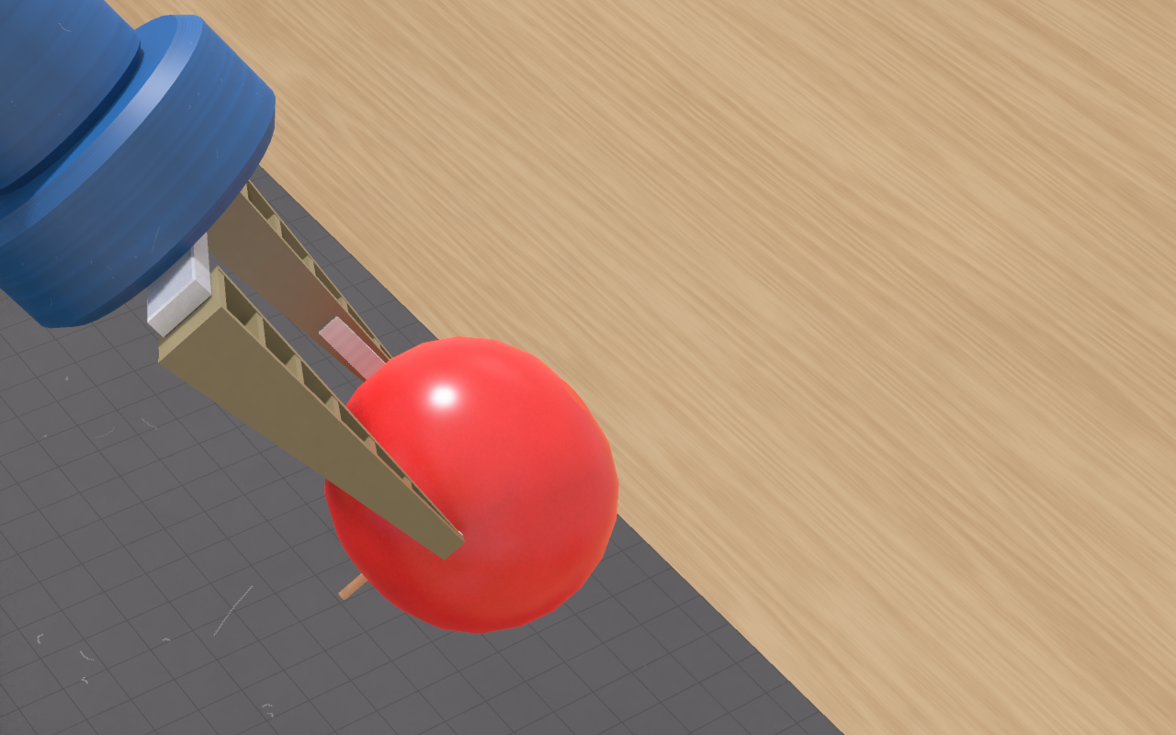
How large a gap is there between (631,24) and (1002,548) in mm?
872

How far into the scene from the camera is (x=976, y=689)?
84.11 inches

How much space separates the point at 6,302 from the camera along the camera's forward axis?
39.24 inches

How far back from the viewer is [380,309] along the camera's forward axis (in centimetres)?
100.7

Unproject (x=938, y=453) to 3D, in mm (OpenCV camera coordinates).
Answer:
(319, 78, 2358)

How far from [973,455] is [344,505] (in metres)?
1.764

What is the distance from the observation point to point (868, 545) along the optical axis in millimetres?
2260

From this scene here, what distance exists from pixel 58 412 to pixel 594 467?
0.361 metres

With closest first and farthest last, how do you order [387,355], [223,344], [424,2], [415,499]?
[223,344], [415,499], [387,355], [424,2]

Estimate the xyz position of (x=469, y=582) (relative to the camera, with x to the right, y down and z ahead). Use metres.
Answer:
(-0.029, 0.053, 0.635)

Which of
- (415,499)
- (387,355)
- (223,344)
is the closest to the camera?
(223,344)

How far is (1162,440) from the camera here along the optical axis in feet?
7.837

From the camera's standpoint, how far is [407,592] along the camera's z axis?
2.109 ft

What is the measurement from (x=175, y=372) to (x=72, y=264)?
39 mm

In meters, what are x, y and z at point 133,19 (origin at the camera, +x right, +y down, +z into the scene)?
(-0.496, -0.380, 2.826)

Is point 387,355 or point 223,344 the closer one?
point 223,344

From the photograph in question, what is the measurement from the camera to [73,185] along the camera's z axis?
57.8cm

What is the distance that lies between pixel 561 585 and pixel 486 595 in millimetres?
21

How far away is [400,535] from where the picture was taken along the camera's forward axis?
24.92 inches

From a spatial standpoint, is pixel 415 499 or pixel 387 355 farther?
pixel 387 355

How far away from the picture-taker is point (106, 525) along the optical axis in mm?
907

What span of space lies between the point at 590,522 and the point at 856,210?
2018mm
